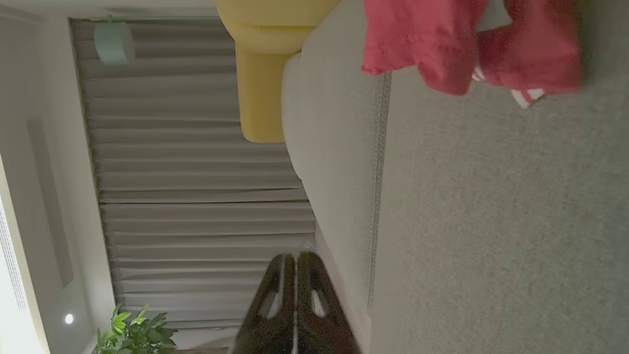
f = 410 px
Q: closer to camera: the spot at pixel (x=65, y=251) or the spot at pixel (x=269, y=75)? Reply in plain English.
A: The spot at pixel (x=269, y=75) is in front.
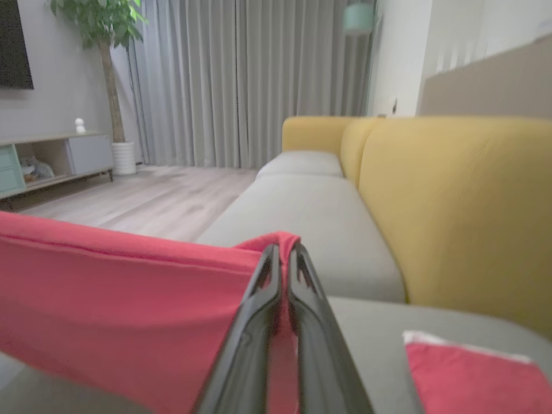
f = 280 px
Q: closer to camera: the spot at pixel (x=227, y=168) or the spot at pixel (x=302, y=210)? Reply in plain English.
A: The spot at pixel (x=302, y=210) is in front.
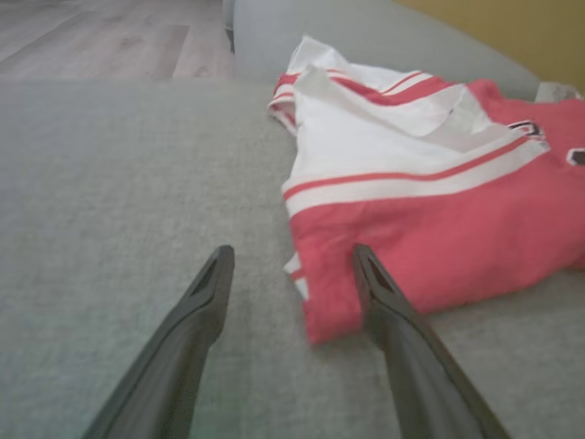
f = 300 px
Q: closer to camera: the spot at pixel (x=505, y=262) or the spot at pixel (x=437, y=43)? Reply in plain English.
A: The spot at pixel (x=505, y=262) is in front.
